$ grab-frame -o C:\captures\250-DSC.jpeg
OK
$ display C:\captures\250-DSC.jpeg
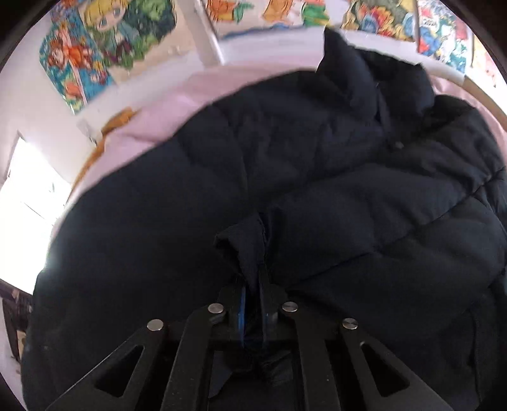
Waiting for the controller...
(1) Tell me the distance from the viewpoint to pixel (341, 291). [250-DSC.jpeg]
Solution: About 4.1 inches.
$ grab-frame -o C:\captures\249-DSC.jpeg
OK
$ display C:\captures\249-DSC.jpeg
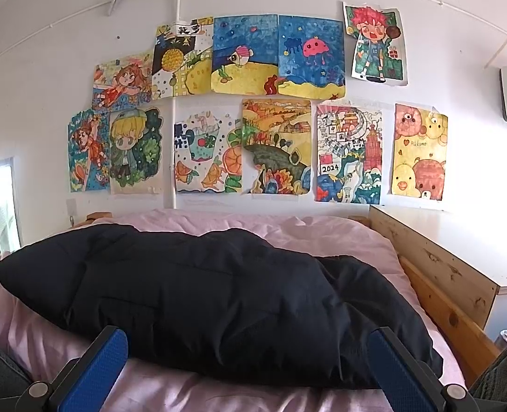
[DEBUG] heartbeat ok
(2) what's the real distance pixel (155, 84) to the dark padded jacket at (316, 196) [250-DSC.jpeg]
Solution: Straight line: 20.6 inches.
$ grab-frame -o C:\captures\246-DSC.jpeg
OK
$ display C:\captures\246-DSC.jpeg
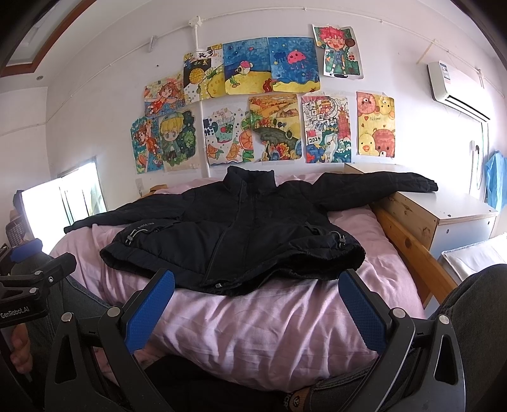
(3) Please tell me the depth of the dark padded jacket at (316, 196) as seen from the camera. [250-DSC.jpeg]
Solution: About 5.0 inches.
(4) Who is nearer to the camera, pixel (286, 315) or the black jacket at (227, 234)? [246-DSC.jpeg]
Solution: pixel (286, 315)
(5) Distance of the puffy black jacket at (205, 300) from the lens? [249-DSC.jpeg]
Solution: The depth is 9.9 inches.
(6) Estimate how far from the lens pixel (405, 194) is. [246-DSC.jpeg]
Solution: Depth: 17.7 inches.
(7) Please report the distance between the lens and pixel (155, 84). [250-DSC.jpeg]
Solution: 15.2 inches.
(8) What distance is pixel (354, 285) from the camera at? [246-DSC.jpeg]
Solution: Depth: 3.5 inches.
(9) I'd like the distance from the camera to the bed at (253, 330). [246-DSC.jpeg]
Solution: Around 9.7 inches.
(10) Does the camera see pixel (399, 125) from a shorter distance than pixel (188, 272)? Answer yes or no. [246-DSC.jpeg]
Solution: no
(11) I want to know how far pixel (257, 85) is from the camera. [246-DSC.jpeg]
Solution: I'd estimate 33.3 inches.
